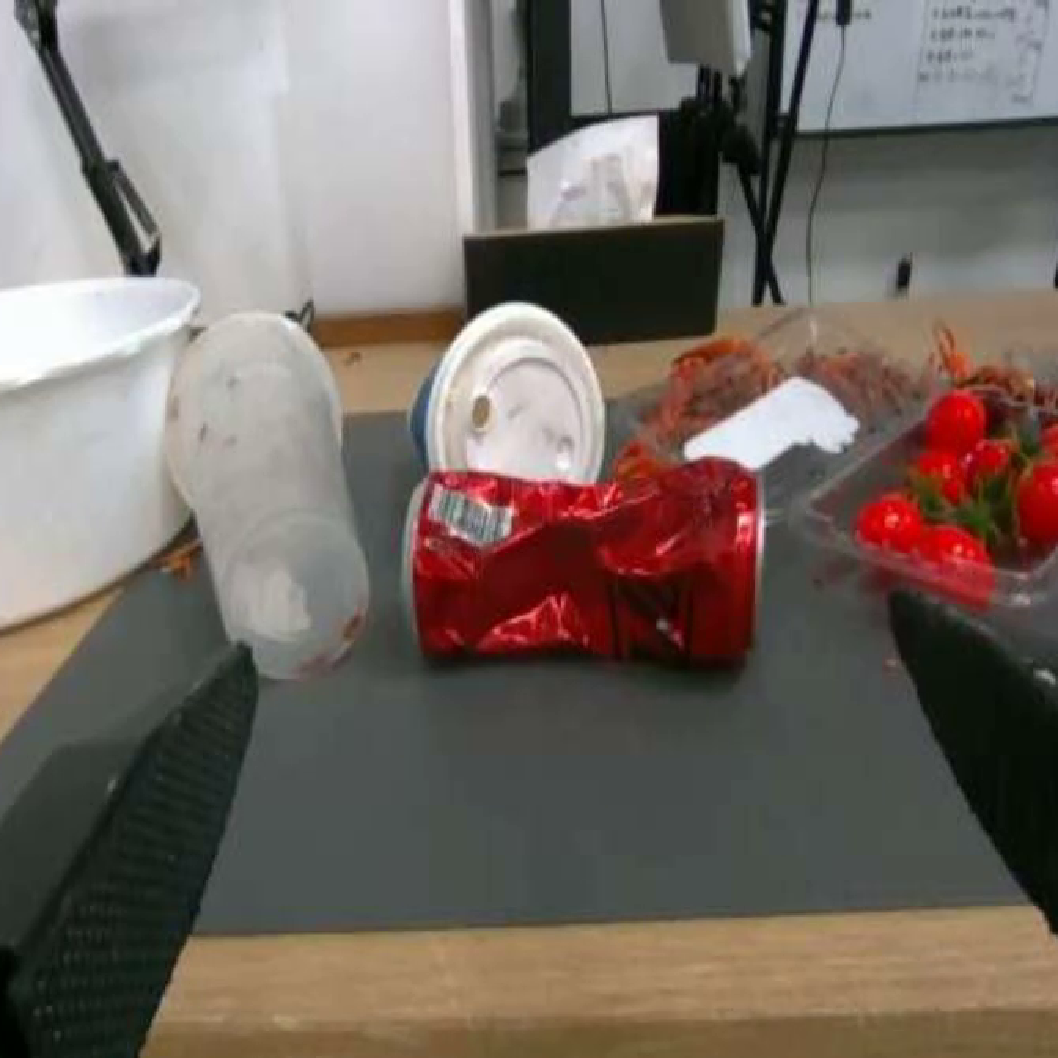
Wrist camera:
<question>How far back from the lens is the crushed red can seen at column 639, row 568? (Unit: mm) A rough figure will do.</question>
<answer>286</answer>
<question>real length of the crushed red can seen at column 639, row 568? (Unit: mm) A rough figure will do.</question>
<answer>129</answer>
